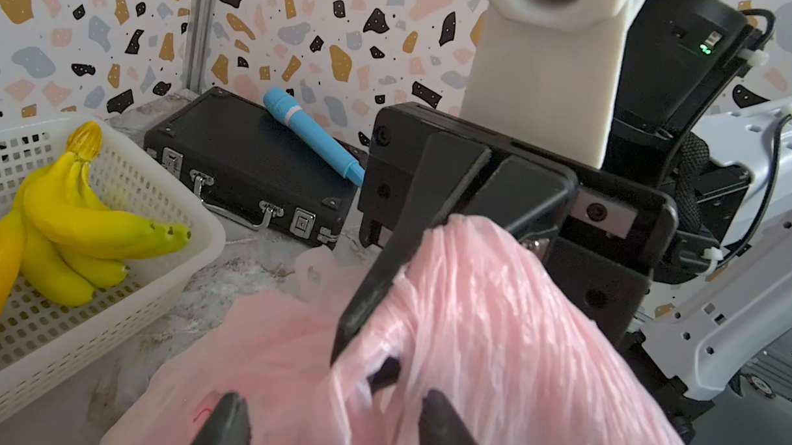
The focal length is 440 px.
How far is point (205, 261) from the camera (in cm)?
39.6
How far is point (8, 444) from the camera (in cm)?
33.4
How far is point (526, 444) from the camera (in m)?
0.09
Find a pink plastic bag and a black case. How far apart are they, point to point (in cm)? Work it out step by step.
Pink plastic bag: at (483, 332), depth ≈ 9.2 cm
Black case: at (223, 145), depth ≈ 62.0 cm
Offset across the image ≈ 19.9 cm
Depth offset = 62.0 - 9.2 = 52.8 cm
Total distance = sqrt(offset across the image^2 + depth offset^2) = sqrt(19.9^2 + 52.8^2) = 56.4 cm
